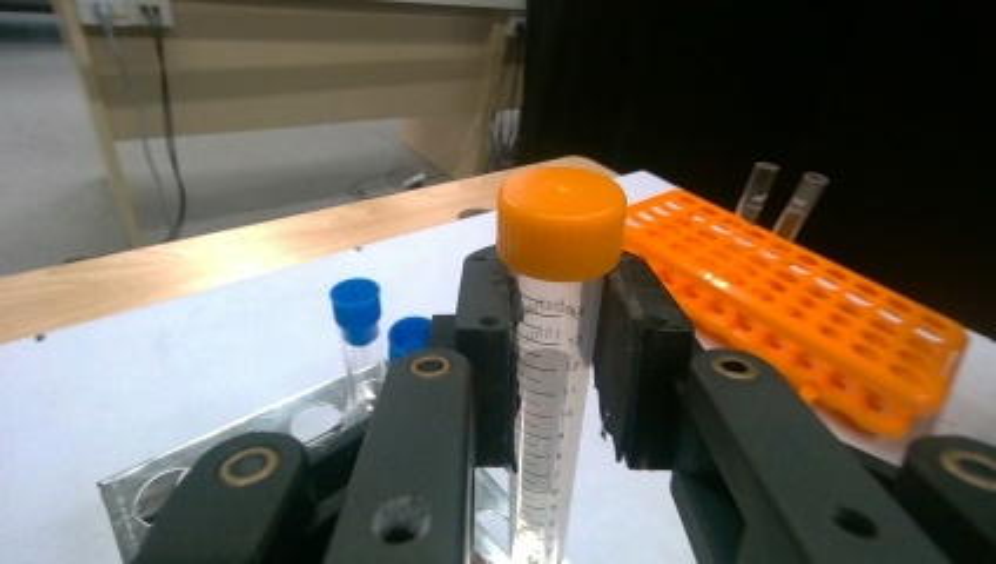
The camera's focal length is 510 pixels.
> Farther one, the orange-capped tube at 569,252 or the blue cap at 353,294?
The blue cap.
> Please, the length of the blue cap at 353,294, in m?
~0.021 metres.
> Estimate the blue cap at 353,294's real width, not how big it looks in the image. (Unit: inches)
~0.5 inches.
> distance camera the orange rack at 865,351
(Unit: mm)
~319 millimetres.
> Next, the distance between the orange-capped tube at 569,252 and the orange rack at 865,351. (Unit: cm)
~32.4 centimetres.
